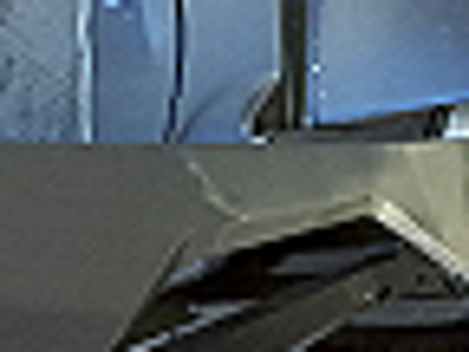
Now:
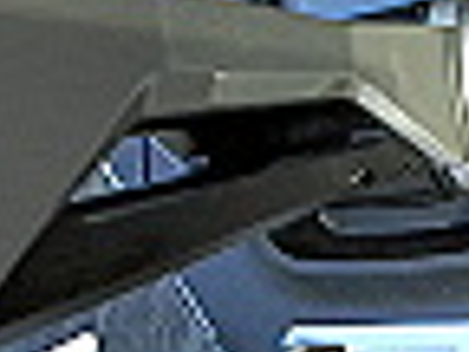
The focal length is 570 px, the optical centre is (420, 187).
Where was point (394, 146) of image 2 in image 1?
[409, 257]
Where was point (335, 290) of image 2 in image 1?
out of view
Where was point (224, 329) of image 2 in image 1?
out of view
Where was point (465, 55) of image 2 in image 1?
out of view
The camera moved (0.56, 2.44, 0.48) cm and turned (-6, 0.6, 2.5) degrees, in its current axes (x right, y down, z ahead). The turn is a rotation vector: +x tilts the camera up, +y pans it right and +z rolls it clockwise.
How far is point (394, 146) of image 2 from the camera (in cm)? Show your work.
Match in image 1: (409, 257)
Lens distortion: small
Corrected for the turn = (409, 257) rotated by (6, -0.6, -2.5) degrees = (405, 198)
Shift in y = 198 - 146 = 52 px
Pixels from centre = 198 - 187 = 11 px
Depth = (focal length * move down - pixels from centre * move ahead) / shift = (570 * 2.44 - 11 * 0.48) / 52 = (1390.8 - 5.28) / 52 = 1385.52 / 52 = 26.6 cm
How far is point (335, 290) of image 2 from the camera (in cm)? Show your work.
Match in image 1: out of view, so can't triangulate
Depth ≈ 42.4 cm
